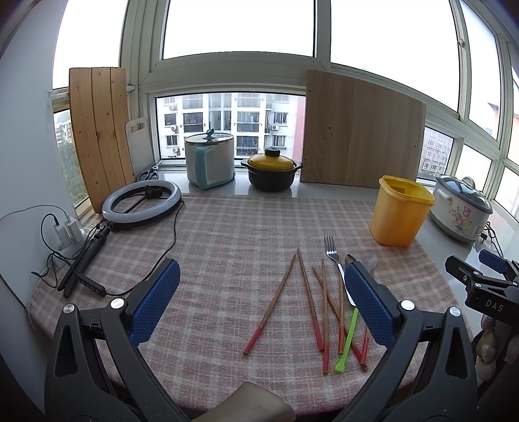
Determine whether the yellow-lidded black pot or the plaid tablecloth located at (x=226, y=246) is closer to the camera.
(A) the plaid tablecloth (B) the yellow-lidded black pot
A
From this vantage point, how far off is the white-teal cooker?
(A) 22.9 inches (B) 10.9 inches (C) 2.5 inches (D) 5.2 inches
A
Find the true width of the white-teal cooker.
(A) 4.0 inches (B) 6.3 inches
B
